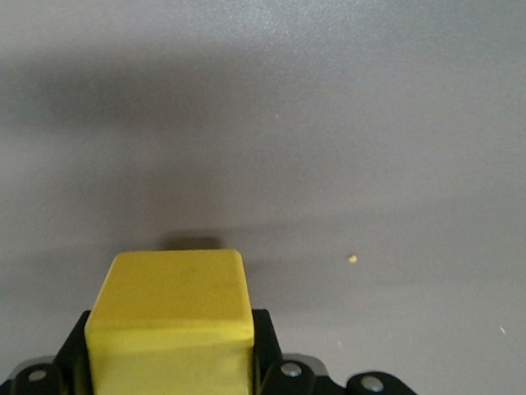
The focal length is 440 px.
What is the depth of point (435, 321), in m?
0.200
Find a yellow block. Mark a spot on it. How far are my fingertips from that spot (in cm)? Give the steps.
Where the fingertips would meet: at (175, 330), depth ≈ 16.4 cm
Yellow block: at (170, 330), depth ≈ 12.4 cm
Ahead = object depth − fingertip depth = 12.4 − 16.4 = -4.0 cm
Right of the fingertips ≈ 0.1 cm
Down from the fingertips ≈ -1.5 cm
Total distance = √(ahead² + right² + down²) = √((-4.0)² + 0.1² + (-1.5)²) = 4.3 cm
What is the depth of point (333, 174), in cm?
18.0
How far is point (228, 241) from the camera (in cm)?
18.9
